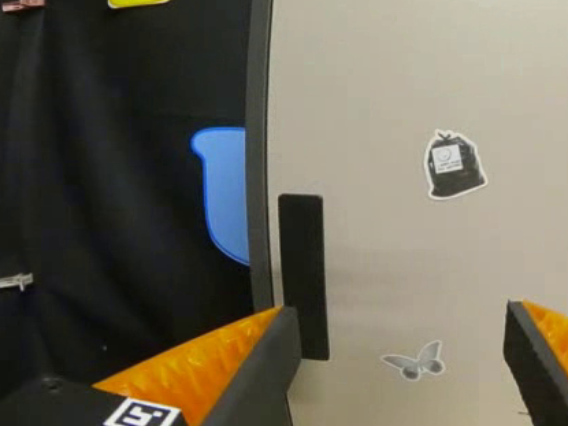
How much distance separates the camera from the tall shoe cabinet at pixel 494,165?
Roughly 27.6 cm.
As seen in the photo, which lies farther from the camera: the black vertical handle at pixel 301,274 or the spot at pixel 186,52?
Farther: the spot at pixel 186,52
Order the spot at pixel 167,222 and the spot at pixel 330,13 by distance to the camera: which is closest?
The spot at pixel 330,13 is closer.
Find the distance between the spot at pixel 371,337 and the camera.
About 33.7 cm.
